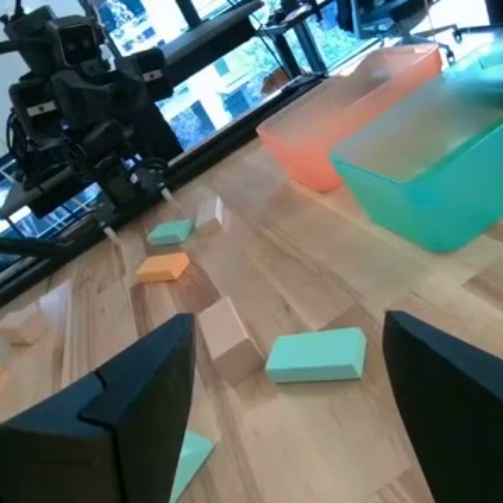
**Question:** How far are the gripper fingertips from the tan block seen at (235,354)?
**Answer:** Approximately 21.1 centimeters.

